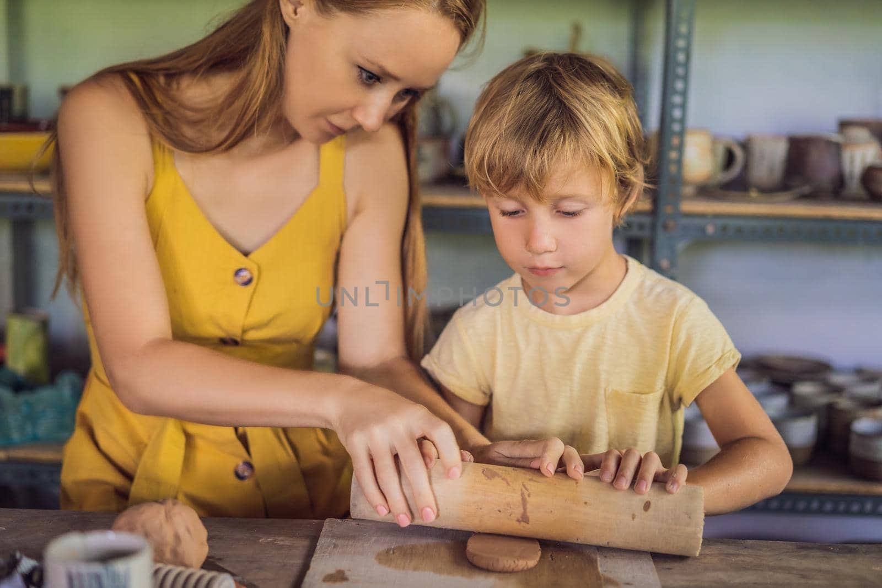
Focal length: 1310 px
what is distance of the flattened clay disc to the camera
Its depth is about 1.05 metres.

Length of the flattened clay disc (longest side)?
Estimated 0.06 metres.

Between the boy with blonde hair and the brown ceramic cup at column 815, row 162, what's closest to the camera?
The boy with blonde hair, by the look of it.

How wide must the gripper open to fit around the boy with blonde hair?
I'd estimate 0.26 metres.

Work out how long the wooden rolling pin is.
Somewhere around 0.29 metres.

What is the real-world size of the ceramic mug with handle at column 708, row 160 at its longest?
I'd say 0.11 metres.

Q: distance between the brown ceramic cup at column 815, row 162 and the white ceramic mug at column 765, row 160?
That's roughly 0.06 metres.

